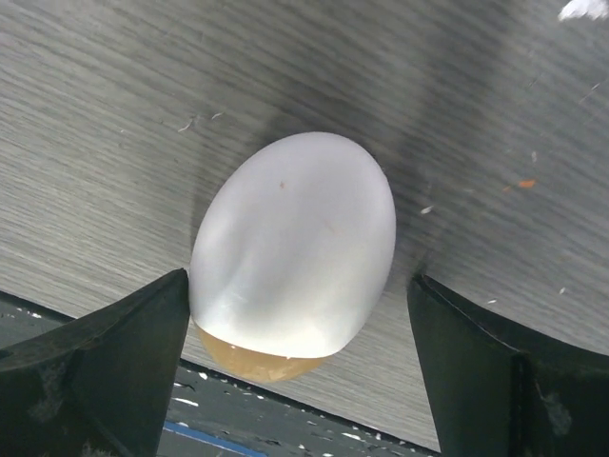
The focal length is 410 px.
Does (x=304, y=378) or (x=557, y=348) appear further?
(x=304, y=378)

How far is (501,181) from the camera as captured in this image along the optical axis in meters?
0.12

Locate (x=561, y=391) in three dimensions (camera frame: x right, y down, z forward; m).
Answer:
(0.039, 0.025, 0.061)

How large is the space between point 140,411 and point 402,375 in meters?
0.12

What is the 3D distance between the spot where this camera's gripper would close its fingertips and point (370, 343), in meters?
0.05

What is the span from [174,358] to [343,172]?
8.0cm

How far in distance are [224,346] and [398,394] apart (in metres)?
0.10

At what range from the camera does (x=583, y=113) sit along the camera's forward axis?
107mm

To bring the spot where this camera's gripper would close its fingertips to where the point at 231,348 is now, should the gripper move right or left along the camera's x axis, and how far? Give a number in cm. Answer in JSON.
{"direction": "left", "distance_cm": 2.1}

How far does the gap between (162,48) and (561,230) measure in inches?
5.12

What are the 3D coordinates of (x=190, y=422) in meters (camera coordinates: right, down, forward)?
(-0.065, 0.110, 0.232)

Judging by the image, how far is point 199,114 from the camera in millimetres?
119

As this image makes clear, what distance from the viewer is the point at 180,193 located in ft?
0.45

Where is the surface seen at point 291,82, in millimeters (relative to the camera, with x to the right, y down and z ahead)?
(-3, -39, 110)

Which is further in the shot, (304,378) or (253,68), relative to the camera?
(304,378)

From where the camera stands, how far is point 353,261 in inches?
4.54

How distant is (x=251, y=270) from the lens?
116mm

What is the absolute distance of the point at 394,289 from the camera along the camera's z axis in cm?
15.3

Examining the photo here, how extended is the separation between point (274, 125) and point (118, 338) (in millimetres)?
69

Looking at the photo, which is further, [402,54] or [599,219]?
[599,219]

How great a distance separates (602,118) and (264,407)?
0.19 m

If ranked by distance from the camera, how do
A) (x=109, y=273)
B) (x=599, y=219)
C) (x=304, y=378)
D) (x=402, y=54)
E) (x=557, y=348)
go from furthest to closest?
(x=304, y=378) > (x=109, y=273) > (x=599, y=219) > (x=402, y=54) > (x=557, y=348)

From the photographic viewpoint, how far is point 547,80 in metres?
0.10

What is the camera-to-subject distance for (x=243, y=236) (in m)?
0.11

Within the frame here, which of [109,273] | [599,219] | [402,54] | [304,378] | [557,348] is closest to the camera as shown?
[557,348]

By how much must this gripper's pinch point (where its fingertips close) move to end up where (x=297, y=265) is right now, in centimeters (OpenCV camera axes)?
(0.0, -1.0, -3.6)

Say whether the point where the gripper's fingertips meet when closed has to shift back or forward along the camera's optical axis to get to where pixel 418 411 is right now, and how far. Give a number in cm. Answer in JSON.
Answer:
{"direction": "forward", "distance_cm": 5.2}
